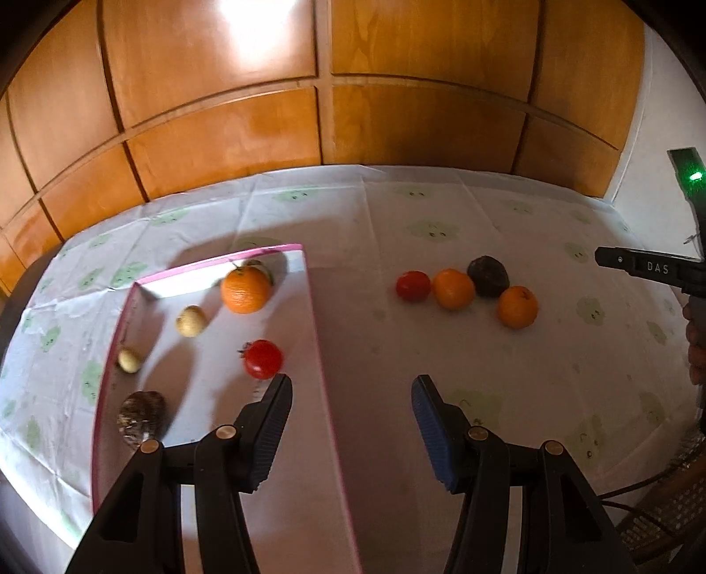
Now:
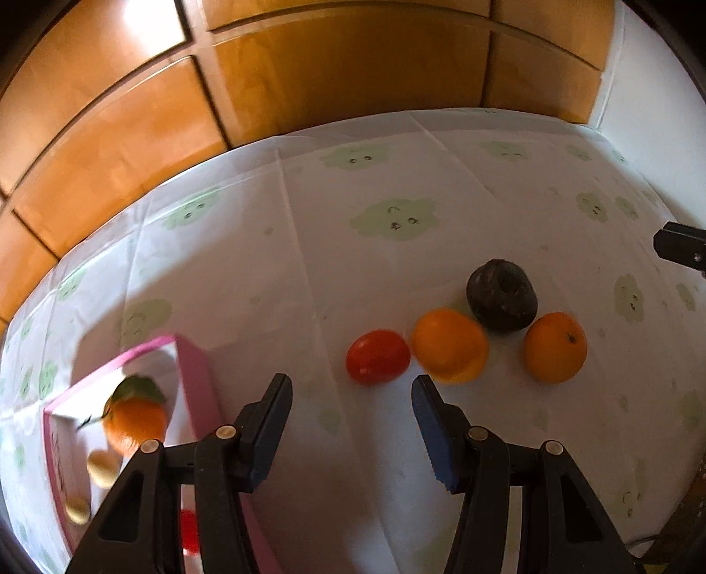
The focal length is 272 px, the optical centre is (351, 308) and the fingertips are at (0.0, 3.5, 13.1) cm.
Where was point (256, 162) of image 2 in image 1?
[346, 178]
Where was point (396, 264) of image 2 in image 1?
[429, 252]
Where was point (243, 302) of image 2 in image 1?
[335, 250]
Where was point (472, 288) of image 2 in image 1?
[470, 268]
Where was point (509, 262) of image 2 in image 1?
[495, 259]
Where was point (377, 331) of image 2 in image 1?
[415, 271]
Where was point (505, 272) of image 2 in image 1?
[491, 261]
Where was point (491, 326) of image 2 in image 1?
[479, 290]
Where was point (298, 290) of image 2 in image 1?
[370, 251]
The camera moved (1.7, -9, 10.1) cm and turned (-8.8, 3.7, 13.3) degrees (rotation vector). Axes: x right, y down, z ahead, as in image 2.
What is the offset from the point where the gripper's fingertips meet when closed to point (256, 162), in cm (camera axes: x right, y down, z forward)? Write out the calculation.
In image 1: (346, 178)
Lens distortion: too large to triangulate
Depth ≈ 24.3 cm
Right of the camera ≈ -10.0 cm
Down from the camera ≈ -15.3 cm
Offset = (right, down, depth) − fingertips = (-10.0, -15.3, 24.3) − (0.0, 3.5, 13.1) = (-10.0, -18.8, 11.2) cm
Would the fingertips close on that exact spot? no
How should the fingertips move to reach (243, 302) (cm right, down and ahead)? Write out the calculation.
In image 1: (335, 250)
Lens distortion: small
Without the rotation = (335, 250) rotated by (8.8, -3.7, -13.3) degrees = (298, 212)
Parallax in y = 212 − 302 = -90 px
Pixels from centre = 212 − 308 = -96 px
Depth = (focal length × move down − pixels from centre × move ahead) ÷ parallax = (272 × (-9) − (-96) × 10.1) ÷ (-90) = (-2448 − (-969.6)) ÷ (-90) = -1478.4 ÷ (-90) = 16.4 cm
Right of the camera ≈ -6.9 cm
Down from the camera ≈ -0.4 cm
Offset = (right, down, depth) − fingertips = (-6.9, -0.4, 16.4) − (0.0, 3.5, 13.1) = (-6.9, -3.9, 3.3) cm
Would the fingertips close on that exact spot? no
